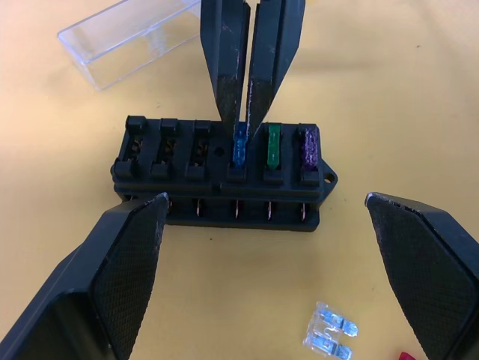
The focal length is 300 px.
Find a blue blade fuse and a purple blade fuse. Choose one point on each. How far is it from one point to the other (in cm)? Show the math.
Blue blade fuse: pixel (240, 139), depth ≈ 12.7 cm
Purple blade fuse: pixel (310, 145), depth ≈ 12.9 cm
Difference in the image plane ≈ 3.0 cm
Depth difference = 12.9 − 12.7 = 0.2 cm
Distance = √(difference in the image plane² + depth difference²) = √(3.0² + 0.2²) = 3.0 cm
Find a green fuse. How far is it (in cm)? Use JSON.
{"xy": [275, 127], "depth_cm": 13.3}
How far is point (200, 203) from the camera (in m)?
0.137
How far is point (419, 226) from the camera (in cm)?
7.3
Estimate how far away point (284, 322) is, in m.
0.119
